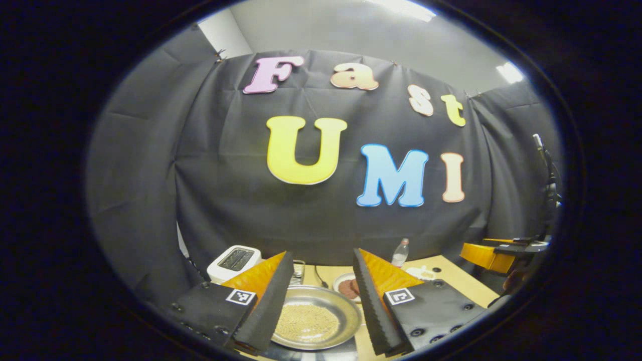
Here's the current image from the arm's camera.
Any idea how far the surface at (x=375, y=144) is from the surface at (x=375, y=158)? ~7.8 centimetres.
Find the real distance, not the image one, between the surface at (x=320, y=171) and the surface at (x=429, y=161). ~54.6 centimetres.
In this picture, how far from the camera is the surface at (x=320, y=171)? ~63.9 centimetres.
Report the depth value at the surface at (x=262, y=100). ~64.3 centimetres.
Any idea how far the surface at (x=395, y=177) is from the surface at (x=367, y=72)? ~72.2 centimetres.
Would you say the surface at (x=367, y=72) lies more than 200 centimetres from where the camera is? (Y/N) N.
